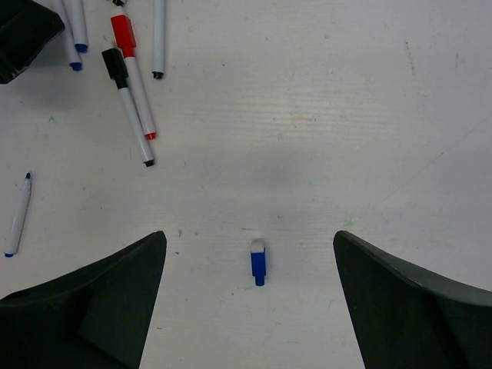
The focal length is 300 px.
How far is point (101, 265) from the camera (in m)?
0.098
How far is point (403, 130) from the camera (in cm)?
25.8
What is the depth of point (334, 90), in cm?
25.7
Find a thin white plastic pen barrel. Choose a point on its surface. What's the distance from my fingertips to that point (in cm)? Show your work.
Where the fingertips would meet: pixel (249, 225), depth ≈ 14.9 cm
Thin white plastic pen barrel: pixel (18, 224), depth ≈ 29.3 cm
Forward = object depth − fingertip depth = 29.3 − 14.9 = 14.4 cm
Right of the fingertips ≈ -22.8 cm
Down from the fingertips ≈ 1.7 cm
Straight-line distance = √(forward² + right² + down²) = √(14.4² + (-22.8)² + 1.7²) = 27.0 cm
